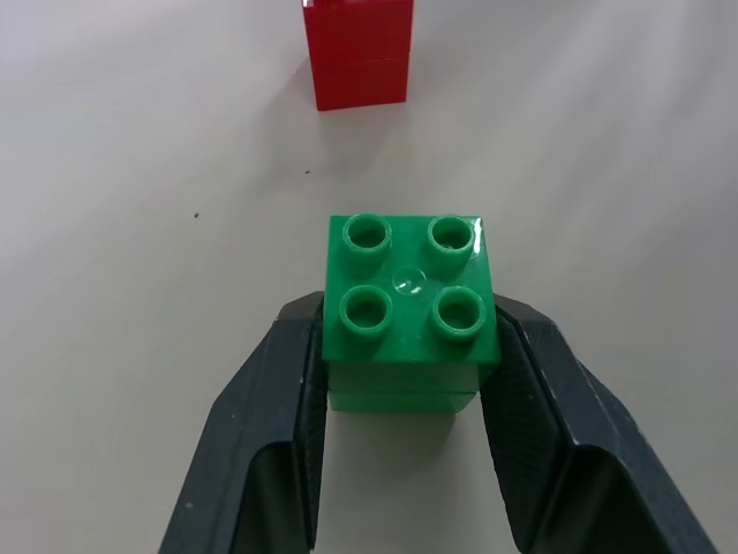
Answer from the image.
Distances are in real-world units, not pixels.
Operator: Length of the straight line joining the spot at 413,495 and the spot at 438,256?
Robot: 46 mm
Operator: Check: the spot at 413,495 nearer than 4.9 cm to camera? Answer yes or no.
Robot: no
